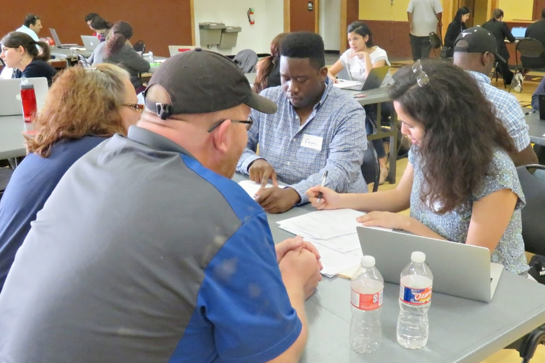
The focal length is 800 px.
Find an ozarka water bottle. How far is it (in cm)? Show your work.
Location: (366, 307)
Opposite edges: (364, 353), (368, 255)
Size in the image = √((368 - 364)² + (353 - 255)²) = 98 px
Real size ≈ 20.0 cm
Depth = focal length · real size / size in the image = 800 · 20.0 / 98 = 163.3 cm
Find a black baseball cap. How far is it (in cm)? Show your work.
Location: (203, 85)
Opposite edges: (150, 81), (275, 105)
Size in the image = √((275 - 150)² + (105 - 81)²) = 127 px
Real size ≈ 24.7 cm
Depth = focal length · real size / size in the image = 800 · 24.7 / 127 = 155.6 cm
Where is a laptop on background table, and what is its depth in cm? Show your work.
Location: (439, 258)
Opposite edges: (360, 240), (498, 280)
Size in the image = √((498 - 360)² + (280 - 240)²) = 144 px
Real size ≈ 31.5 cm
Depth = focal length · real size / size in the image = 800 · 31.5 / 144 = 175.0 cm
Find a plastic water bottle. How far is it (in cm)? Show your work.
Location: (414, 302)
Opposite edges: (410, 348), (418, 251)
Size in the image = √((418 - 410)² + (348 - 251)²) = 97 px
Real size ≈ 20.0 cm
Depth = focal length · real size / size in the image = 800 · 20.0 / 97 = 164.9 cm
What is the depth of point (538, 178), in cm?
240.2
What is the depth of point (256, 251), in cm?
140.5
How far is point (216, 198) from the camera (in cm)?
140.0
